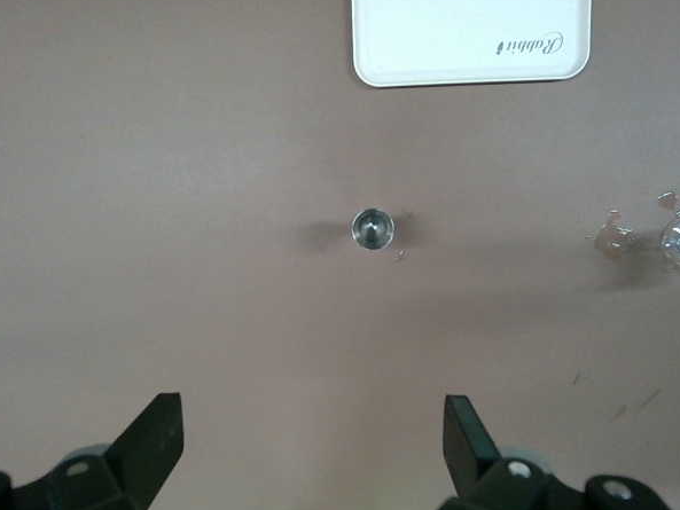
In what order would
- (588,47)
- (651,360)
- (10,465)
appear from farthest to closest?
1. (10,465)
2. (651,360)
3. (588,47)

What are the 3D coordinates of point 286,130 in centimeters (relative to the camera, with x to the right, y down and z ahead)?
(-7.4, -17.1, 60.6)

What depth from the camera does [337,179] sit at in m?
0.613

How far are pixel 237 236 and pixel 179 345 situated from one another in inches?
7.26

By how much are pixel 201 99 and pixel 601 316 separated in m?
0.638

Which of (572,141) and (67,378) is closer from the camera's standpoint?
(572,141)

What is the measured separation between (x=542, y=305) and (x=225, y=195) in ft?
1.556

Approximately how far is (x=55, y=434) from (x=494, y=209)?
0.733 m

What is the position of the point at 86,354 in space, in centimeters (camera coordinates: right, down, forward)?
(-37.6, 14.8, 65.5)

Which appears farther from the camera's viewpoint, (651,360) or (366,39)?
(651,360)

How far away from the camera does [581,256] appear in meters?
0.618

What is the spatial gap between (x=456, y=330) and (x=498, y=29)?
412mm

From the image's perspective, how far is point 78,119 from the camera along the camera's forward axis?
61.0cm

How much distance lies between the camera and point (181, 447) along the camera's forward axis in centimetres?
15.9

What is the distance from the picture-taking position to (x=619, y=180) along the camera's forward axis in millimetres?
603

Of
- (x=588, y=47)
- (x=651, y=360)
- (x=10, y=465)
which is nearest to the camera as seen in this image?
(x=588, y=47)

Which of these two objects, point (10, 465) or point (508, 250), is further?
point (10, 465)

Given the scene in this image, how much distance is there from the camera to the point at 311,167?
612mm

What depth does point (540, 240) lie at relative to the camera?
24.28 inches

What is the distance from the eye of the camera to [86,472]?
10.8 cm

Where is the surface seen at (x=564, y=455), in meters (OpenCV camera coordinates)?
(0.335, 0.299, 0.657)

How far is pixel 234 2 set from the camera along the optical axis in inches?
23.04

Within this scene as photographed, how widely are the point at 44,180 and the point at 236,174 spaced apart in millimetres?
275
